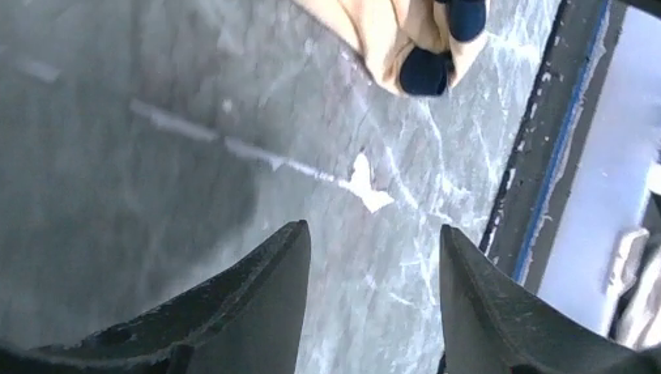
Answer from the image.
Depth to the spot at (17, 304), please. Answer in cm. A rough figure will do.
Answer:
12 centimeters
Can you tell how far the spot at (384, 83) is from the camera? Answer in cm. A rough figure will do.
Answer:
19 centimeters
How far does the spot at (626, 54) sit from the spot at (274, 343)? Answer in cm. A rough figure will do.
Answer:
43 centimeters
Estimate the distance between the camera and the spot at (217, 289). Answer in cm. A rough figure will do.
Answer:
10 centimeters
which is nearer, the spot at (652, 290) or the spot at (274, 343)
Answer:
the spot at (274, 343)
